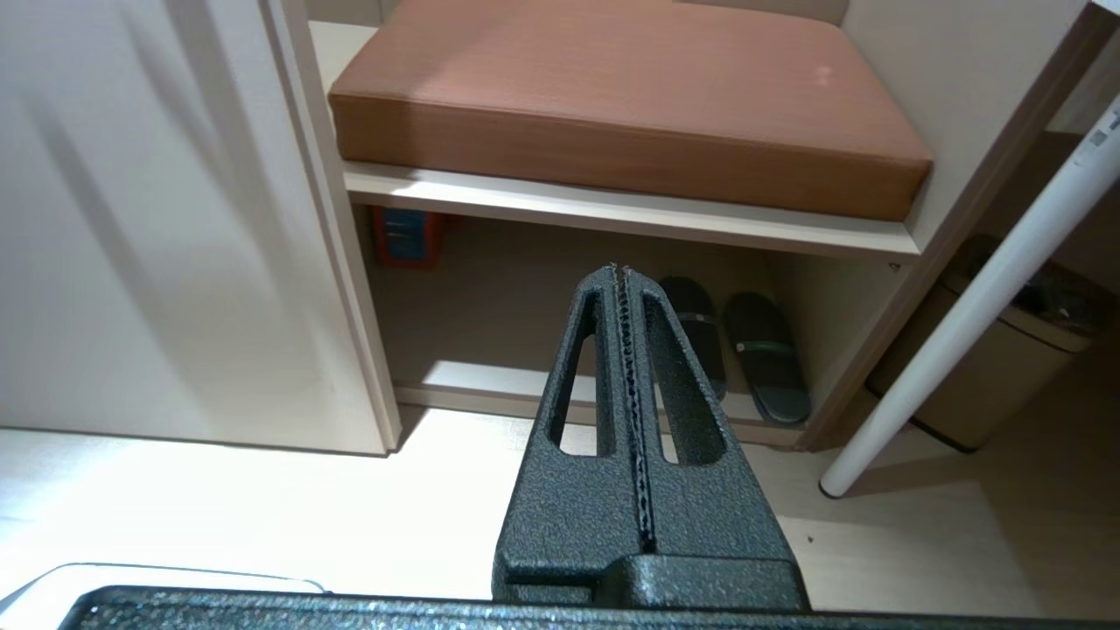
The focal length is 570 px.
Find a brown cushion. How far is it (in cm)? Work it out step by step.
Location: (662, 97)
Edges: (350, 62), (908, 124)
Apparent span = sqrt((908 - 350)^2 + (124 - 62)^2) = 561 px
Physical span ≈ 67.4 cm
Depth = focal length * physical span / apparent span = 570 * 67.4 / 561 = 68.5 cm
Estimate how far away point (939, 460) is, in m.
0.966
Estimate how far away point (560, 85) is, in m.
0.677
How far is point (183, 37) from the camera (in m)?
0.454
